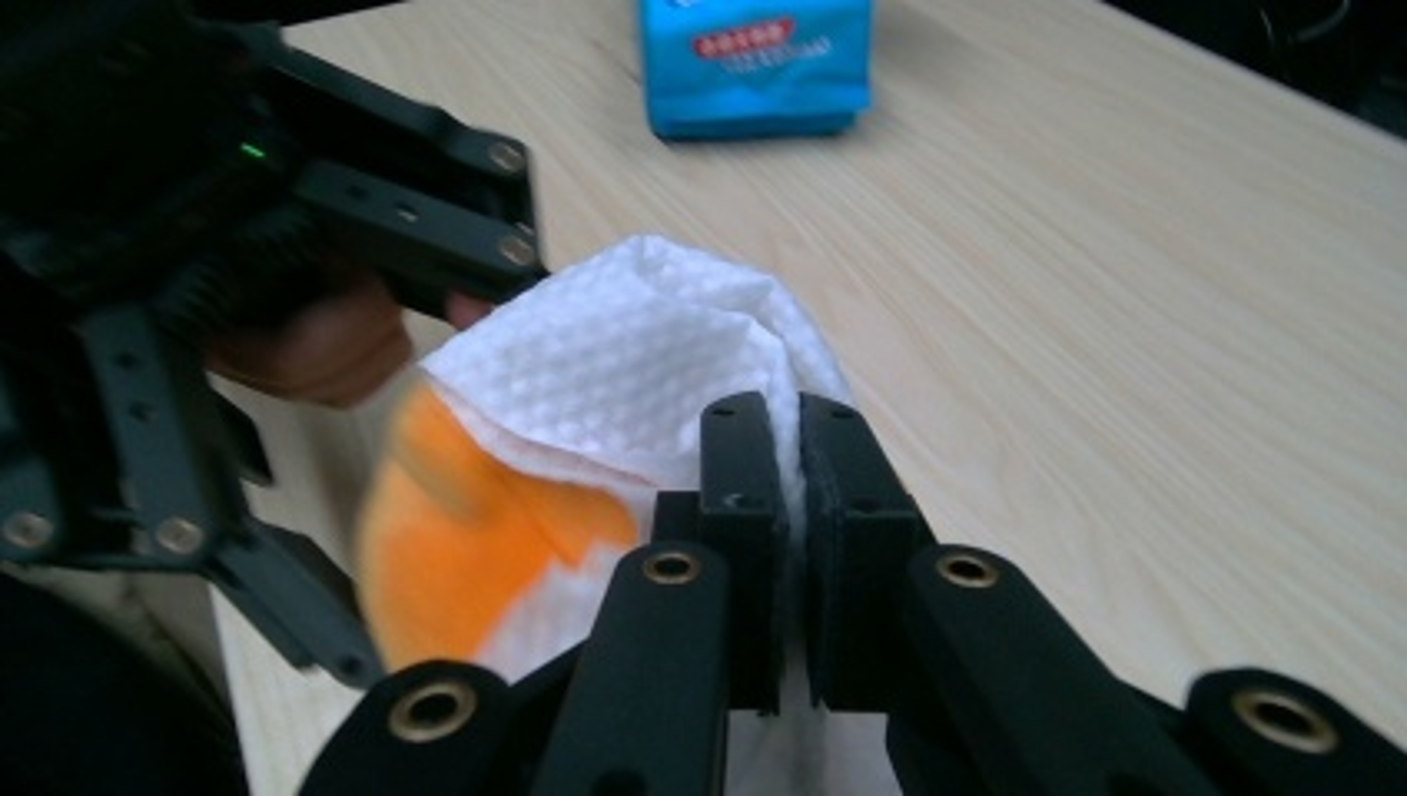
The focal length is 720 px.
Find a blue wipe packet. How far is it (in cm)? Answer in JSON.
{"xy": [754, 61], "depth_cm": 34.5}
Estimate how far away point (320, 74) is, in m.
0.146
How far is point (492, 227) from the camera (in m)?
0.144
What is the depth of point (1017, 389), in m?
0.277
